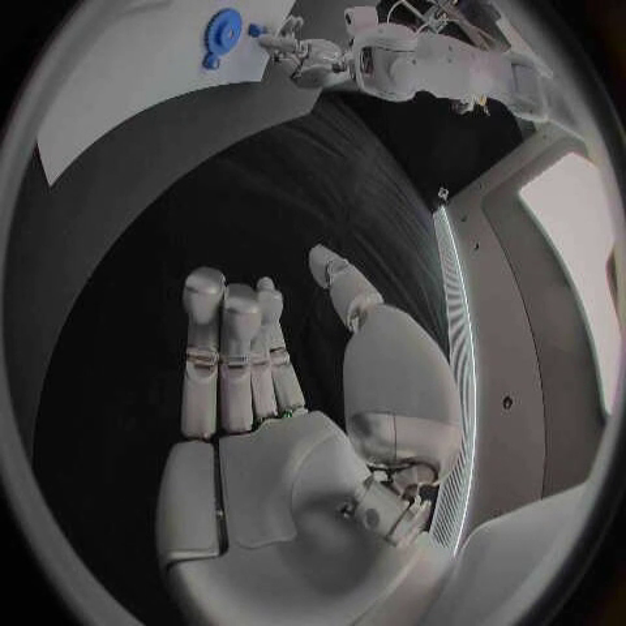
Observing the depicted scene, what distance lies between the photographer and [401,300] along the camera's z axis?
3.250ft

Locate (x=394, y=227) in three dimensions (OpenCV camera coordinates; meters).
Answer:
(0.710, -0.559, 1.282)

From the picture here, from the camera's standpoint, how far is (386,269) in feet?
3.32

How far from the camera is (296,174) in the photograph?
0.87 m

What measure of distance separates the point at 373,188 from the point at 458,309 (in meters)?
1.28

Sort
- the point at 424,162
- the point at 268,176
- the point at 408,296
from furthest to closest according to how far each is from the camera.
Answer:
the point at 424,162, the point at 408,296, the point at 268,176

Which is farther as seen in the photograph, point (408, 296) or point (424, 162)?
point (424, 162)

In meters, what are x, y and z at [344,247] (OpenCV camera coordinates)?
(0.189, -0.269, 0.869)

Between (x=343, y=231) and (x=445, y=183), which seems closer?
(x=343, y=231)

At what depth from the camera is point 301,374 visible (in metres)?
0.55

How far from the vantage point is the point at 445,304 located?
1442mm

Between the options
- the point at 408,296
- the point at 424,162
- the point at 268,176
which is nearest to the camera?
the point at 268,176

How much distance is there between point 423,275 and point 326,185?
1.00 metres

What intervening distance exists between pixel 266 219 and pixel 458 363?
1.67 meters

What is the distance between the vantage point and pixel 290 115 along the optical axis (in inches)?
18.10

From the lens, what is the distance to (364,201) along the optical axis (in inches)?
45.25

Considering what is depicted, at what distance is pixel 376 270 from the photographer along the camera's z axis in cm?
95.1

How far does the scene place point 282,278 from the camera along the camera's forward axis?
626 mm

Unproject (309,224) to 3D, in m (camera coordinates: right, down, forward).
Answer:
(0.008, -0.331, 0.792)

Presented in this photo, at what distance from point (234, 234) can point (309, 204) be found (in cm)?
44.0

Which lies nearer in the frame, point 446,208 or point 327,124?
point 327,124

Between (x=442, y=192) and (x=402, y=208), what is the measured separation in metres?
1.79

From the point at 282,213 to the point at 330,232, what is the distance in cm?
25.9
